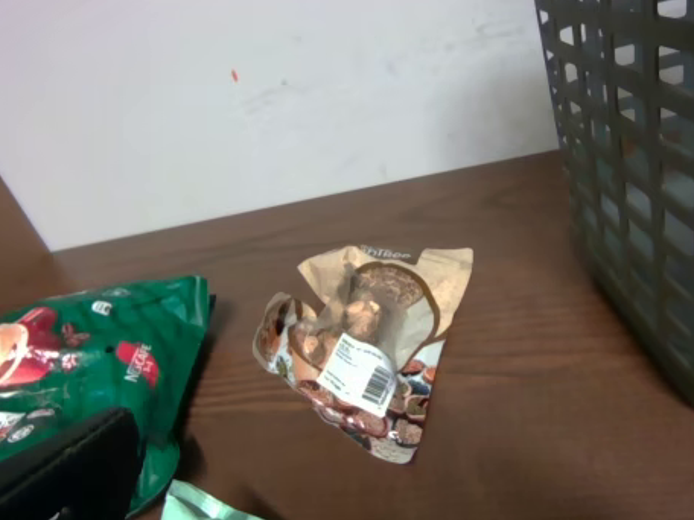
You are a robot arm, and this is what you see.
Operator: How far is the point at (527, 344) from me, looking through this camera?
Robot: 330 mm.
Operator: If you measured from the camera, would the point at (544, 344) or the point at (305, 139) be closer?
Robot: The point at (544, 344).
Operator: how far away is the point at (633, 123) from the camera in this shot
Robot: 209 mm.
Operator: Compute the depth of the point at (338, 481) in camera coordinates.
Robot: 283 mm.
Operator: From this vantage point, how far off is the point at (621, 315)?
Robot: 325 mm.
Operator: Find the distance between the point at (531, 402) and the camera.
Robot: 289 mm.
